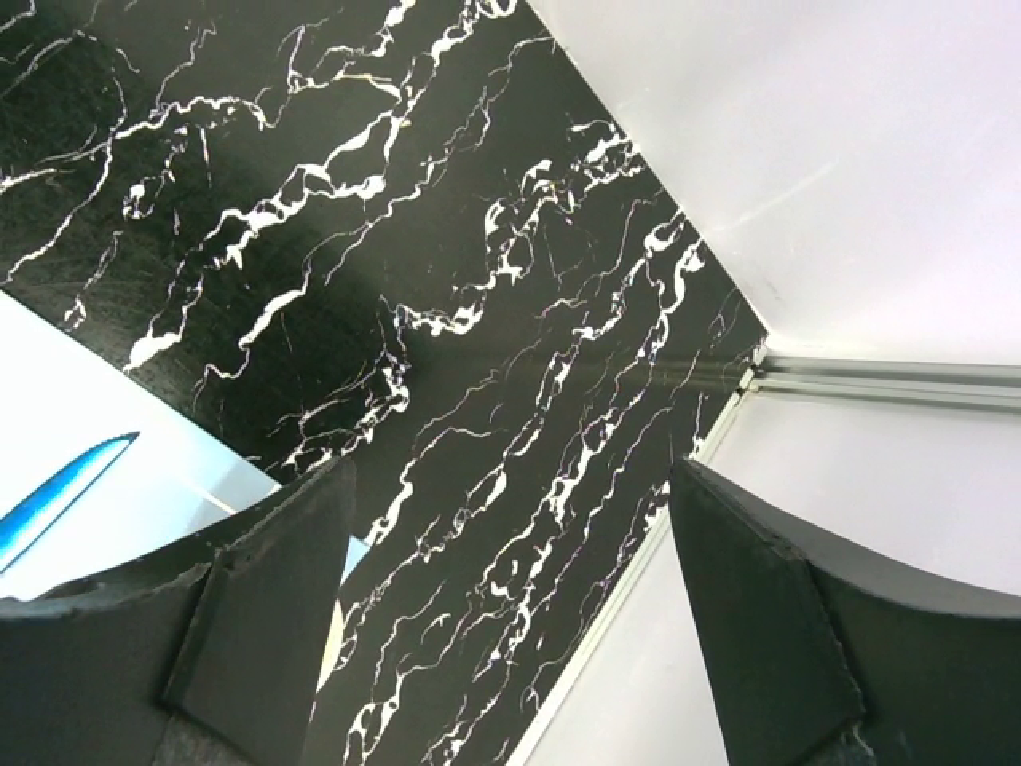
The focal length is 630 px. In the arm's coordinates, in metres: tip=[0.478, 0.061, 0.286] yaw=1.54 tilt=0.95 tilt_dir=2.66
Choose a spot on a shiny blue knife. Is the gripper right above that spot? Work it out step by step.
Shiny blue knife: pixel (48, 503)
Spot straight below the gripper: (285, 404)
Offset right in the picture ≈ -0.122 m
Offset up in the picture ≈ -0.047 m
Picture right, in the arm's axes = (cos(yaw), sin(yaw)) = (cos(1.54), sin(1.54)) = (0.031, 1.000)
Picture up, in the arm's axes = (-sin(yaw), cos(yaw)) = (-1.000, 0.031)
Move = offset right * picture right + offset up * picture up = -0.122 * (0.031, 1.000) + (-0.047) * (-1.000, 0.031) = (0.043, -0.123) m
Target = tip + move = (0.478, 0.061) + (0.043, -0.123) = (0.521, -0.062) m
Distance to move = sqrt(0.043^2 + (-0.123)^2) = 0.130 m
Lined up (within 0.02 m)? 0.130 >= 0.02, so no
